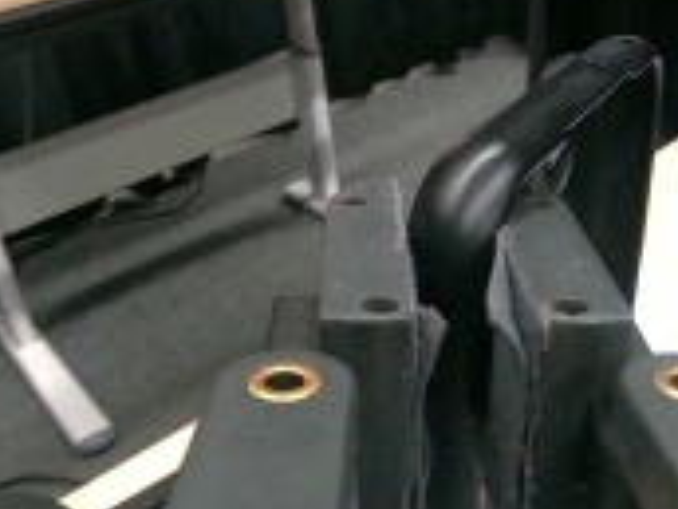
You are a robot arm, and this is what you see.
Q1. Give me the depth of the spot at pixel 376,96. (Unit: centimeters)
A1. In this image, the depth of the spot at pixel 376,96 is roughly 261.8 cm.

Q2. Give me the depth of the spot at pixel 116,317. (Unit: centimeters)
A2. In this image, the depth of the spot at pixel 116,317 is roughly 177.6 cm.

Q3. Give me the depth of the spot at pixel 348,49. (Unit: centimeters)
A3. In this image, the depth of the spot at pixel 348,49 is roughly 249.2 cm.

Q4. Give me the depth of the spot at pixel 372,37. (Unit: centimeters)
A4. In this image, the depth of the spot at pixel 372,37 is roughly 252.8 cm.

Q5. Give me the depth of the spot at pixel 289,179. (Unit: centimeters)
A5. In this image, the depth of the spot at pixel 289,179 is roughly 224.2 cm.

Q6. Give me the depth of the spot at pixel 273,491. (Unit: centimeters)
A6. In this image, the depth of the spot at pixel 273,491 is roughly 6.3 cm.

